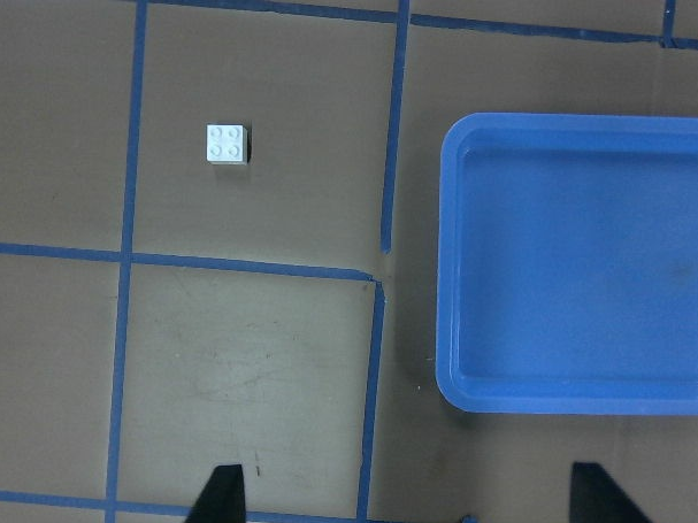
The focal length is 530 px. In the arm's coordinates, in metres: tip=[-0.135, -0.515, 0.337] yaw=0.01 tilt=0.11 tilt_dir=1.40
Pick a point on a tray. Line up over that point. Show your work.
Tray: pixel (596, 264)
Where the gripper would land: (378, 337)
Gap right in the image ≈ 0.208 m
Gap up in the image ≈ 0.065 m
Image right, in the arm's axes = (cos(yaw), sin(yaw)) = (cos(0.01), sin(0.01)) = (1.000, 0.010)
Image up, in the arm's axes = (-sin(yaw), cos(yaw)) = (-0.010, 1.000)
Move = gap right · image right + gap up · image up = 0.208 · (1.000, 0.010) + 0.065 · (-0.010, 1.000) = (0.207, 0.067) m
New position = tip + move = (-0.135, -0.515) + (0.207, 0.067) = (0.072, -0.448) m
Length of the move = √(0.207² + 0.067²) = 0.218 m
Already lined up (within 0.02 m)? 0.218 ≥ 0.02, so no
